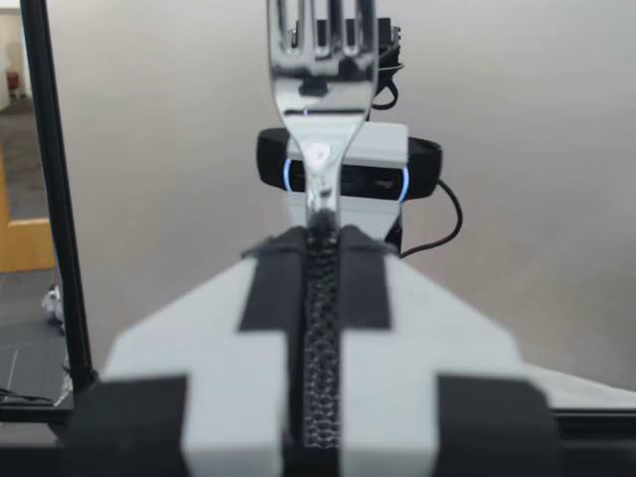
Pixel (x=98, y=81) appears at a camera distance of 713 mm.
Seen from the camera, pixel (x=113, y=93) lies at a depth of 719 mm.
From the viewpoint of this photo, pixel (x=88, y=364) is 757 mm away.
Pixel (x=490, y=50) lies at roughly 756 mm from the camera.
